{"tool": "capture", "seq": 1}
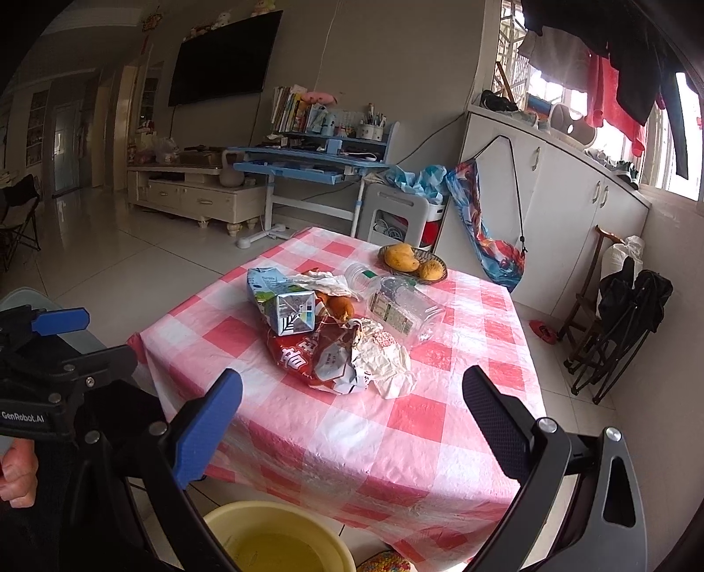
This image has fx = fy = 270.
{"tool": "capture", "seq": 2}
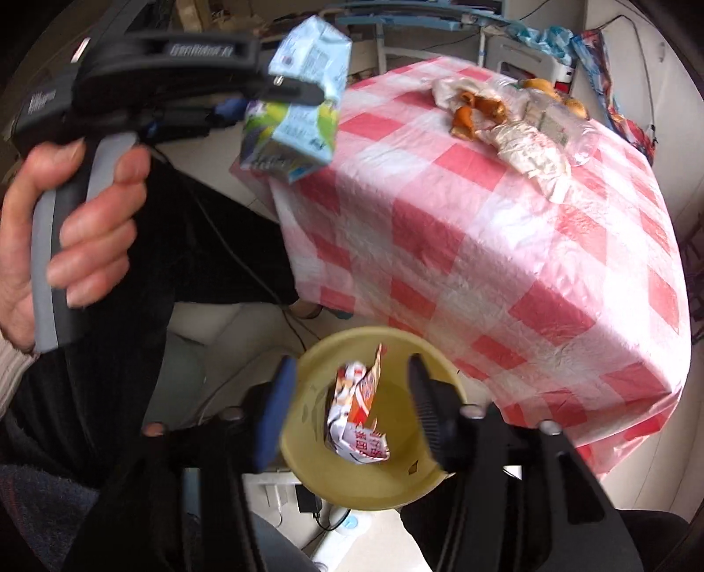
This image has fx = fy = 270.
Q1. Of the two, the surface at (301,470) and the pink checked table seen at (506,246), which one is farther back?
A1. The surface at (301,470) is the farther one.

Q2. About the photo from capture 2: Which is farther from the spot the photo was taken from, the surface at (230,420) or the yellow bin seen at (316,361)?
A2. The yellow bin seen at (316,361) sits farther back.

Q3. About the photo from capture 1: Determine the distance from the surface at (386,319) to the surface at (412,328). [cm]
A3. Somewhere around 4.2 centimetres.

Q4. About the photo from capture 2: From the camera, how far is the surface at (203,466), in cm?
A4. It's 5.2 centimetres away.

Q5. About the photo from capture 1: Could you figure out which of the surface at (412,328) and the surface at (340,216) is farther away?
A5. It's the surface at (340,216).

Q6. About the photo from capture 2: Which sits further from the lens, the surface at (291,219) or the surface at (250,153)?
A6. Farther: the surface at (291,219)

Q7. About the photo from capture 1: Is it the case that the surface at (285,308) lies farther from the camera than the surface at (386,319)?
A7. No.

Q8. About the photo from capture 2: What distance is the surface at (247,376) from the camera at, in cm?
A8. I'd estimate 55.4 centimetres.

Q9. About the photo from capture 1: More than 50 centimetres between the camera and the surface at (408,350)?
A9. No.

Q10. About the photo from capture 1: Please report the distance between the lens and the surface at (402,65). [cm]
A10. The surface at (402,65) sits about 110.6 centimetres away.

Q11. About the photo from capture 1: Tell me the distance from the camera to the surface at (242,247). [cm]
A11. 146.0 centimetres.

